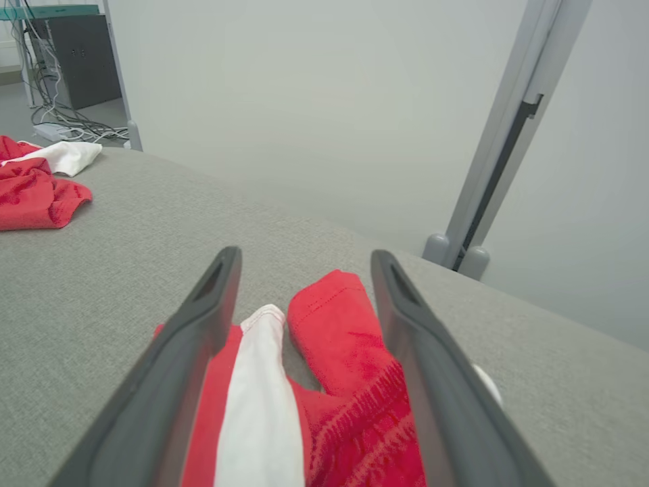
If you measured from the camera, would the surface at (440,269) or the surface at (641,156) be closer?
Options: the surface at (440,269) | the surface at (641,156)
the surface at (440,269)
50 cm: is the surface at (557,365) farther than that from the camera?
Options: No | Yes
No
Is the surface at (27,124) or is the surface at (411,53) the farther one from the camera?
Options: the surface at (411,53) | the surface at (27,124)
the surface at (27,124)
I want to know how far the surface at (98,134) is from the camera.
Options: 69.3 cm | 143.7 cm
143.7 cm
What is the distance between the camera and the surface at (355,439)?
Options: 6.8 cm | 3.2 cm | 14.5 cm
14.5 cm
